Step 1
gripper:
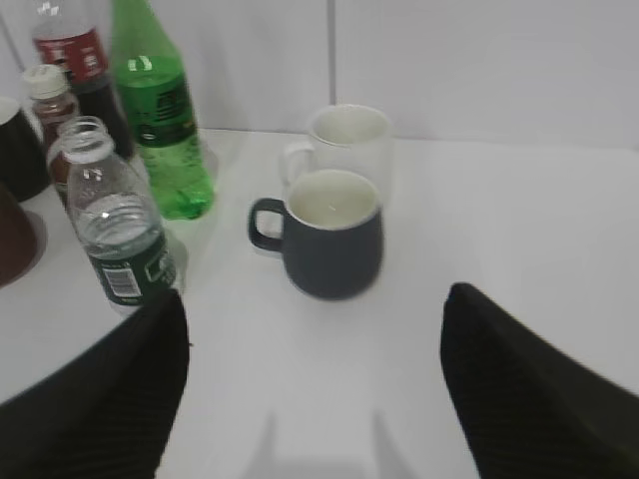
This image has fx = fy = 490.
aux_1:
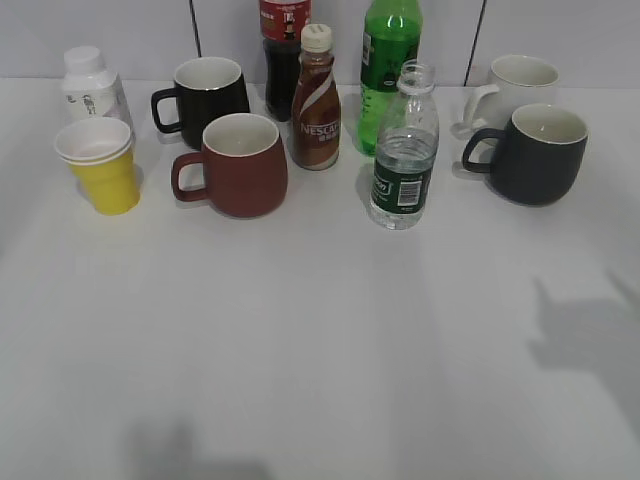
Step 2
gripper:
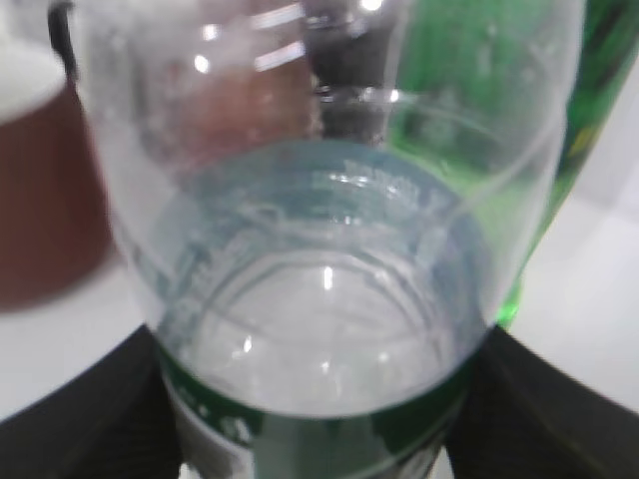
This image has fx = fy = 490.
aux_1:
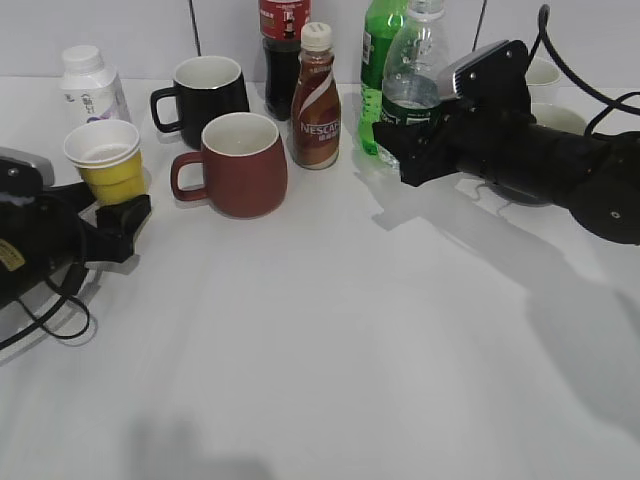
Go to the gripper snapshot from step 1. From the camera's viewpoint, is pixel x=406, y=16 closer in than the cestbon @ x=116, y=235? no
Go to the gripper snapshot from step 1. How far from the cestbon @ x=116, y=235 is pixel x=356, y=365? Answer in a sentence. That's roughly 19.6 centimetres.
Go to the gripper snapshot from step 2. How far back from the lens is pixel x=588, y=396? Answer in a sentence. Pixel x=588, y=396 sits about 7.4 centimetres away.
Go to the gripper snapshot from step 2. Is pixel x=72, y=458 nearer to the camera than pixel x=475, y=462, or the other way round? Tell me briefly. Should be pixel x=72, y=458.
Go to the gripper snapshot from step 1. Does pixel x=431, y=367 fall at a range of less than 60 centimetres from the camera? yes
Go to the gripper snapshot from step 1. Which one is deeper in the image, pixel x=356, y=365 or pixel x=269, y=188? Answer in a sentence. That would be pixel x=269, y=188.
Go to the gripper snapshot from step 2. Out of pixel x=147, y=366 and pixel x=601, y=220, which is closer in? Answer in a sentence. Pixel x=147, y=366 is closest.
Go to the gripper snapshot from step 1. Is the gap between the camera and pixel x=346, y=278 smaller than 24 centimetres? no
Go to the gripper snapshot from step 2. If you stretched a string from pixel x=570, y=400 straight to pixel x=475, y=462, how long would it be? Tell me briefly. Looks like 2.6 centimetres.
